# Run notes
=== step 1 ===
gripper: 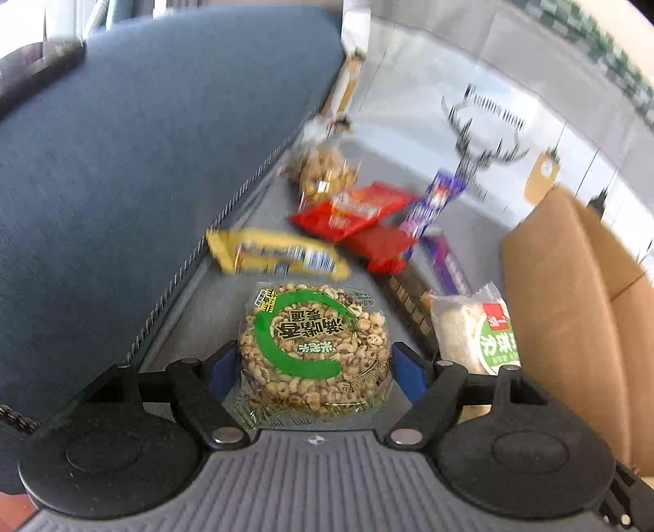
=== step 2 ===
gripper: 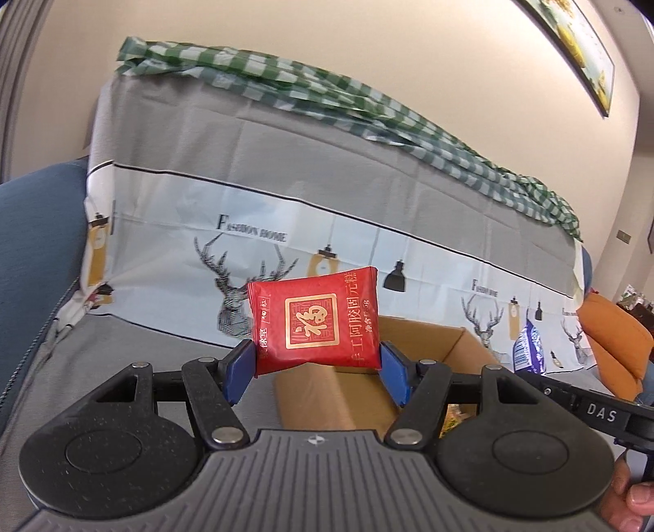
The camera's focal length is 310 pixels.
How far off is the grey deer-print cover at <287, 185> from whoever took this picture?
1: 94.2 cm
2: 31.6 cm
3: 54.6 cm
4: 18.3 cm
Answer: 3
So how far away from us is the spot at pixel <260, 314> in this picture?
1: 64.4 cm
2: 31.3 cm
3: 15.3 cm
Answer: 3
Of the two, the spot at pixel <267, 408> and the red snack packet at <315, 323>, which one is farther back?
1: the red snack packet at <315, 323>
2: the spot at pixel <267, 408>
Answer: 2
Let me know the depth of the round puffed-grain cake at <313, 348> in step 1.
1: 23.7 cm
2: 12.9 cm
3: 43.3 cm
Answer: 2
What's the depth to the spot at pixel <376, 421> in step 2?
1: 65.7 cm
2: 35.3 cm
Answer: 2
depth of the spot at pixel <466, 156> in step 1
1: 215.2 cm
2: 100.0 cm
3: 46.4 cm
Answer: 3
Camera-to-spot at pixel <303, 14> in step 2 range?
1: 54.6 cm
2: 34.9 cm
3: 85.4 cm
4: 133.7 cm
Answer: 1
